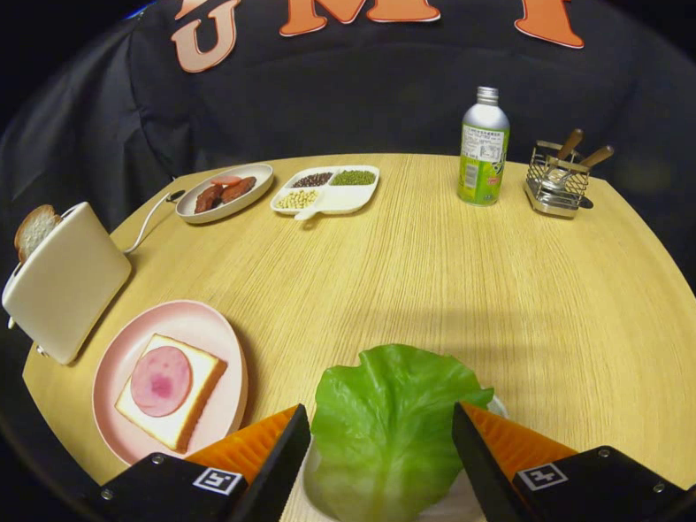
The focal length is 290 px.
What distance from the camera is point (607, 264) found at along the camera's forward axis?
23.8 cm

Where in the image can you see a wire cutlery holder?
[557, 181]

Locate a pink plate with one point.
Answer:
(118, 365)

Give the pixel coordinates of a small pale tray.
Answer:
(457, 512)

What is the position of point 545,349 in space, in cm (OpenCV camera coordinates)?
(16.1, 8.0, 18.7)

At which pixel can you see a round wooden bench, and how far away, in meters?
(426, 263), 0.289 meters

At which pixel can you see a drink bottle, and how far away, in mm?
[484,146], 294 mm

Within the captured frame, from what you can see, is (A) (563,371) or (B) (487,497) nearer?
(B) (487,497)

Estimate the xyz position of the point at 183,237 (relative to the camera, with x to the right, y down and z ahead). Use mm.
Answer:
(-287, -54, 447)

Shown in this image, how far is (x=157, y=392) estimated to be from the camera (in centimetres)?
19.0

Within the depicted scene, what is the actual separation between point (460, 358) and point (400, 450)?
0.111 meters

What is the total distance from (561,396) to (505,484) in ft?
0.521

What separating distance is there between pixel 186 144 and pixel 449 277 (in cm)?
112.2

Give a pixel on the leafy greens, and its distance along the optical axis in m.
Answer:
[386,431], 0.121 m

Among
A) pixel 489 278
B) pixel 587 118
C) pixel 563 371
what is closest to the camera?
pixel 563 371

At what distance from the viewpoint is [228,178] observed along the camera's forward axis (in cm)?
54.7

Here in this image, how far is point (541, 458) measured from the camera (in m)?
0.060

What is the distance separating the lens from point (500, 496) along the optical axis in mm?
47

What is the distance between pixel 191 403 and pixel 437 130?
2.284ft

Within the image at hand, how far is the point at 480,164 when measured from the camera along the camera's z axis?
31.3 cm

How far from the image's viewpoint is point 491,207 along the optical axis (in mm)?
347

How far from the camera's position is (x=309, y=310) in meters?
0.273

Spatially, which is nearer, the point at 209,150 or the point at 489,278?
the point at 489,278
